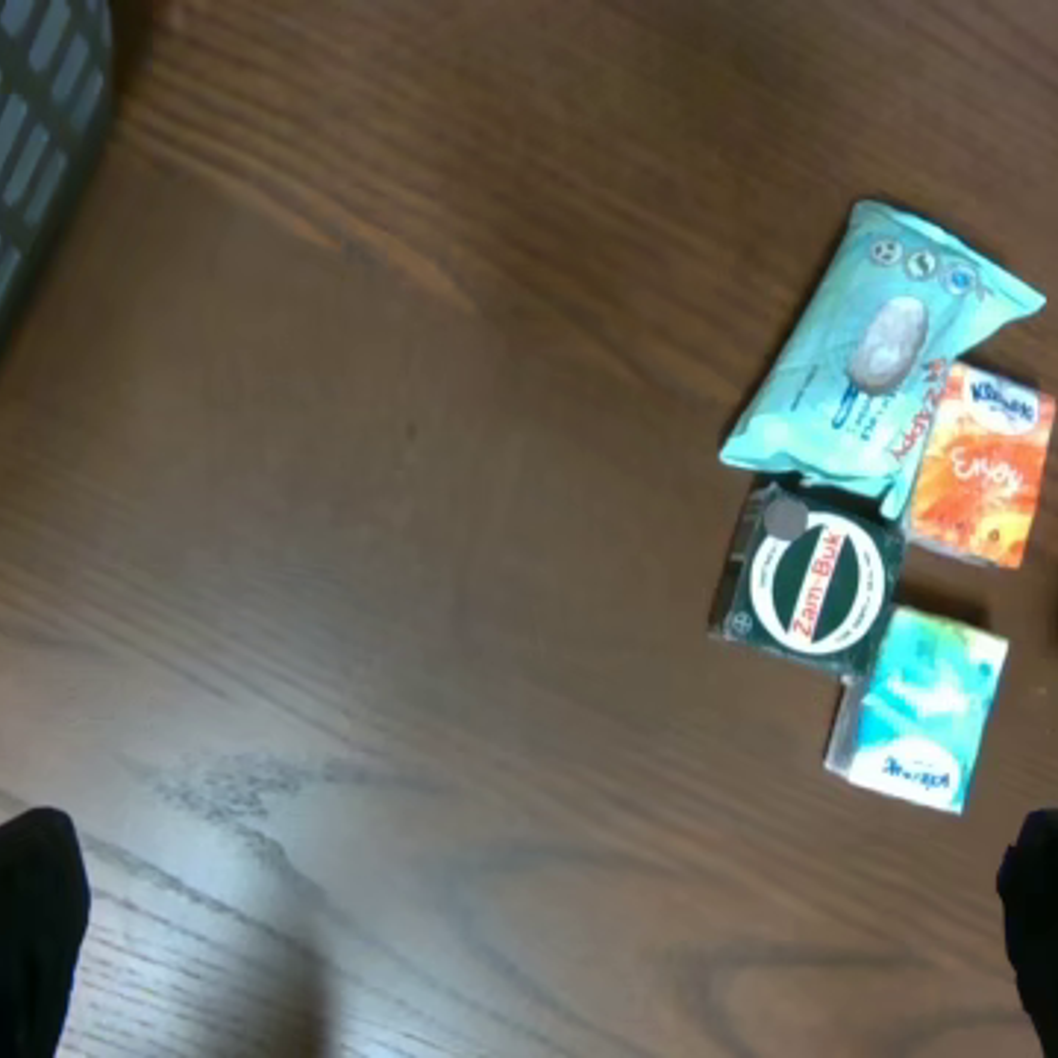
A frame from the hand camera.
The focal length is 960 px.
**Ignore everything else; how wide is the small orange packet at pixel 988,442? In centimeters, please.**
4.8cm.

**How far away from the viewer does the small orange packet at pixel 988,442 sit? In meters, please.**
0.380m.

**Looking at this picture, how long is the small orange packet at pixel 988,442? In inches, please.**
2.9in.

